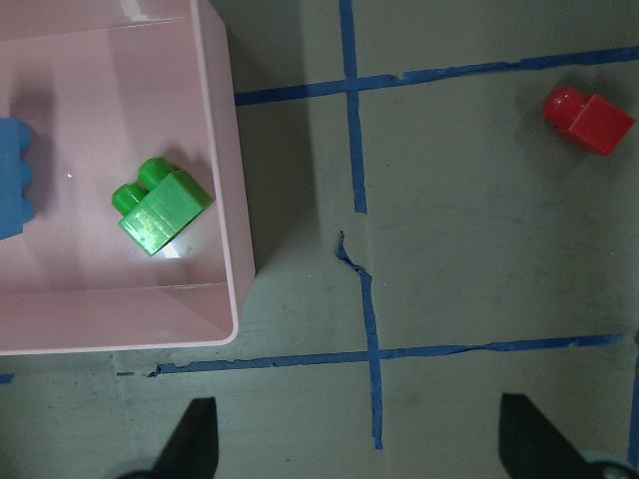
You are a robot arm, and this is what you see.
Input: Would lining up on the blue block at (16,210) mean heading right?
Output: No.
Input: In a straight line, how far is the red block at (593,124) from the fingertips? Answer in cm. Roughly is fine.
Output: 30 cm.
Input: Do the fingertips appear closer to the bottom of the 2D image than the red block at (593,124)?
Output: Yes.
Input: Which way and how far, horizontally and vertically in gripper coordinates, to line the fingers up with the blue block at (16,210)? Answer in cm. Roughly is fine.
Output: 26 cm to the left, then 6 cm up.
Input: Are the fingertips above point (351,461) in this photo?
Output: Yes.
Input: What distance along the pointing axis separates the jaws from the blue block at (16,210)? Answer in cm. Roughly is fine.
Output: 22 cm.
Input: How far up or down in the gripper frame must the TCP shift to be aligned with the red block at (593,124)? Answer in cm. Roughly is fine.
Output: 12 cm up.
